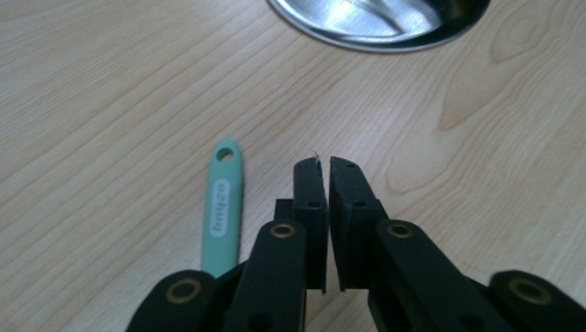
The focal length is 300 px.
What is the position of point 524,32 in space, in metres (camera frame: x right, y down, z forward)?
(0.132, -0.076, 0.169)

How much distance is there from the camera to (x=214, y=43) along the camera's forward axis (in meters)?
0.17

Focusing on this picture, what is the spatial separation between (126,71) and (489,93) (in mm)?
192

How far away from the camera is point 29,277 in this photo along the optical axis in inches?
4.71

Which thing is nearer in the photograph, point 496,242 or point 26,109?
point 496,242

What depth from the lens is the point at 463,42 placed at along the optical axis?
16.7 cm

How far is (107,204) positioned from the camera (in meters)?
0.13

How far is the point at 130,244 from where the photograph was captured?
124 millimetres

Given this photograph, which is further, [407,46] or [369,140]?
[407,46]

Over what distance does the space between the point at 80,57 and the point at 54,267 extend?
0.373 feet

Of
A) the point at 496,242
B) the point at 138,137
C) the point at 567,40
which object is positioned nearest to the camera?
the point at 496,242

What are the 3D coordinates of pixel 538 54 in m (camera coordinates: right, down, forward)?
(0.134, -0.061, 0.162)

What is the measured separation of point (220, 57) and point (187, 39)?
0.081 feet

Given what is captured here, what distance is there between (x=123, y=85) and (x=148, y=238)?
85 millimetres

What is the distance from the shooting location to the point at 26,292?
0.385 ft

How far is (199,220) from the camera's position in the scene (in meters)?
0.13

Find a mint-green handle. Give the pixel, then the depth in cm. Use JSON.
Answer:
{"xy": [224, 208], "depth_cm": 12.5}

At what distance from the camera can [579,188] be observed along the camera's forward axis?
131 mm
